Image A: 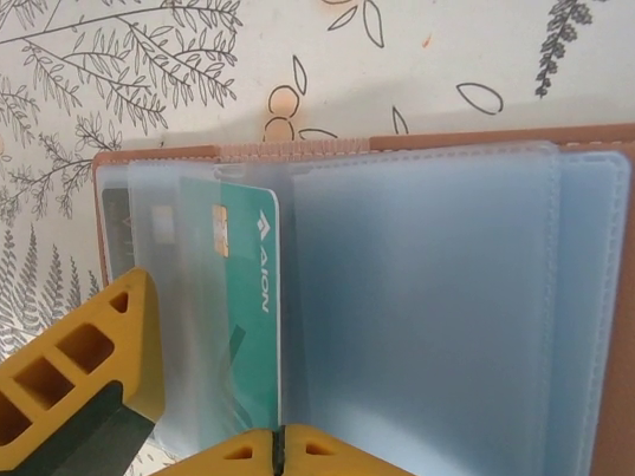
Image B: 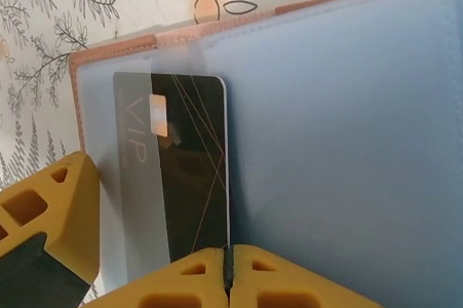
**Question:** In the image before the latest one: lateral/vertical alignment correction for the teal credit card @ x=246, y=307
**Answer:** Left by 0.8 cm, then up by 1.8 cm.

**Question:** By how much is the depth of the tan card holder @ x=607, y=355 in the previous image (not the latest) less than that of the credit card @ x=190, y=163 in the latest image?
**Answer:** 3.2 cm.

